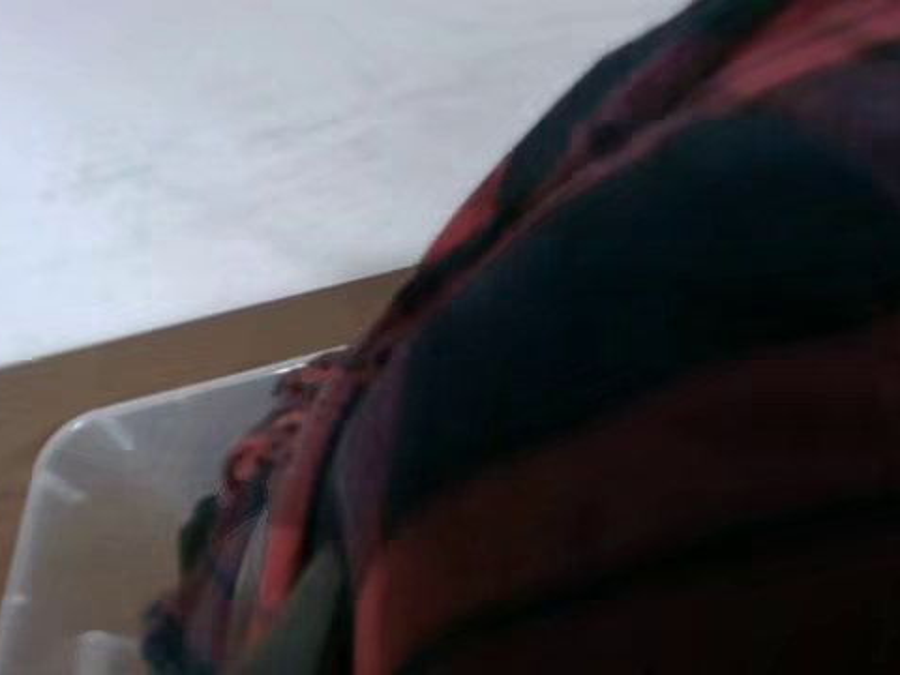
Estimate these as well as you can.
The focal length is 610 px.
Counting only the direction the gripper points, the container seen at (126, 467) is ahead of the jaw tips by 16.9 cm.
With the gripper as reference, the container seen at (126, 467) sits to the left.
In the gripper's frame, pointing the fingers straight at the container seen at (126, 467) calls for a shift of 13.3 cm to the left and 11.6 cm down.
